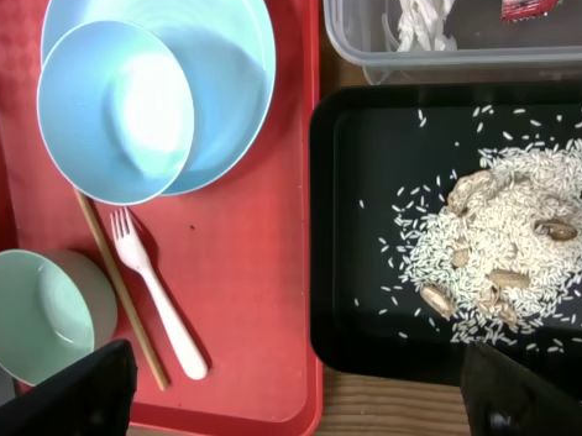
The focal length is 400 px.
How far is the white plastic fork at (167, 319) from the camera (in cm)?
33.7
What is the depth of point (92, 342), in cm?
31.8
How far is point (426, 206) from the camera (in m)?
0.274
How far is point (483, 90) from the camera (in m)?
0.236
